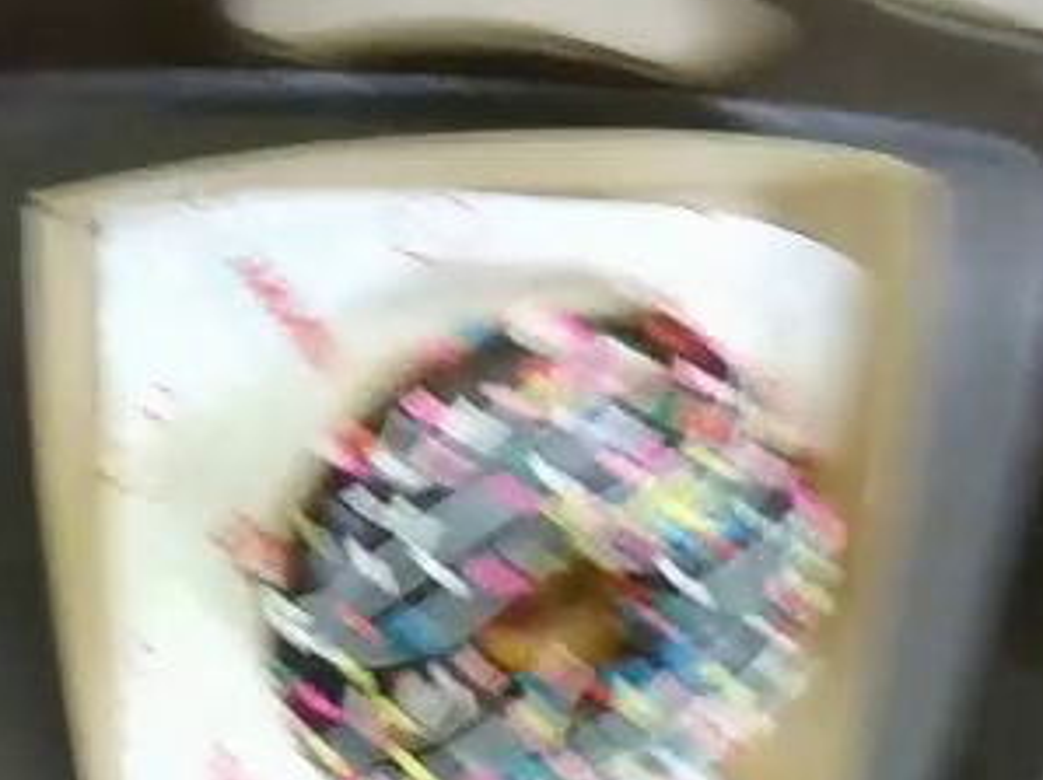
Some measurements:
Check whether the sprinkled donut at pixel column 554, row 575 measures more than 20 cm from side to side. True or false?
false
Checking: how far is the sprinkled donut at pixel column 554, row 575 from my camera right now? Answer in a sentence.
The estimated depth of the sprinkled donut at pixel column 554, row 575 from the camera is 7.3 in.
